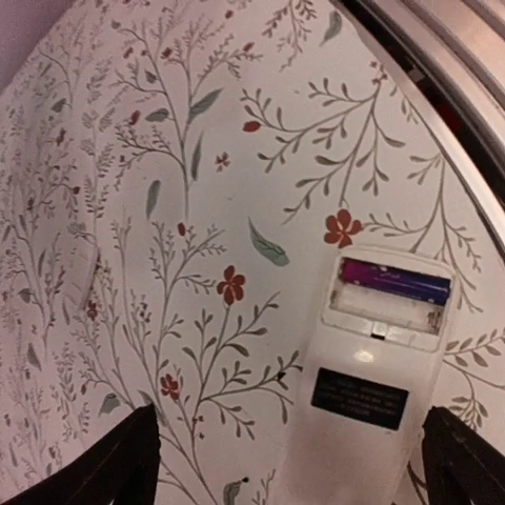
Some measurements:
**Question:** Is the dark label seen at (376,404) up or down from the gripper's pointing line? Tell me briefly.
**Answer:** Shift down.

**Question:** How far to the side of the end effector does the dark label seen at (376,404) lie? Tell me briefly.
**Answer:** Close to 3.2 cm to the right.

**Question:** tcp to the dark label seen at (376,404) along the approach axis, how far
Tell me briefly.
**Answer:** Close to 2.6 cm.

